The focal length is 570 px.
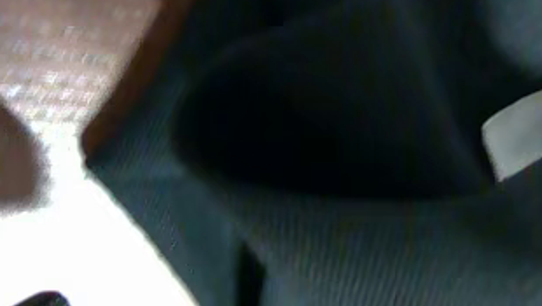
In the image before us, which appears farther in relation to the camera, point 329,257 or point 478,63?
point 478,63

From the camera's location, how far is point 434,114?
131 mm

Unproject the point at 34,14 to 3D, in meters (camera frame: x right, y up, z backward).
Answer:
(-0.041, 0.024, -0.103)

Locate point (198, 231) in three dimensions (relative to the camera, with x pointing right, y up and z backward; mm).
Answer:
(-16, -18, -134)

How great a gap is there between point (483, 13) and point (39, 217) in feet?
0.370

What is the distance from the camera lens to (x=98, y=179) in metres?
0.119

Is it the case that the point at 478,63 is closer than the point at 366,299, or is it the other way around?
the point at 366,299

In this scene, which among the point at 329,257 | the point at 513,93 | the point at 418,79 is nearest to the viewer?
the point at 329,257

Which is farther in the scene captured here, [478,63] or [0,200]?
[478,63]

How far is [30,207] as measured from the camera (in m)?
0.116

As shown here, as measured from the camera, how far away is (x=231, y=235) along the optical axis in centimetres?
13.7

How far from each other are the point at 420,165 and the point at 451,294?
3.1cm

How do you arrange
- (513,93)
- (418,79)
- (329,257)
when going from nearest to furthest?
(329,257) → (418,79) → (513,93)

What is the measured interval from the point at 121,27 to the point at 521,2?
0.101 metres

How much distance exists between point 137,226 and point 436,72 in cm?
7.8

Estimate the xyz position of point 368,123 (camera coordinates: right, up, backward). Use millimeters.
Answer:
(22, 7, -125)

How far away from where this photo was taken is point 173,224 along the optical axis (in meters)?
0.130

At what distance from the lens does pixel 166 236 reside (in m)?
0.131

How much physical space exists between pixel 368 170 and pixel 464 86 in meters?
0.042

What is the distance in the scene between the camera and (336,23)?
0.388 ft

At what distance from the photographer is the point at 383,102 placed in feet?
0.410

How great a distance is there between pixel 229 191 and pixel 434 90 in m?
0.059

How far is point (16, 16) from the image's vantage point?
0.102m
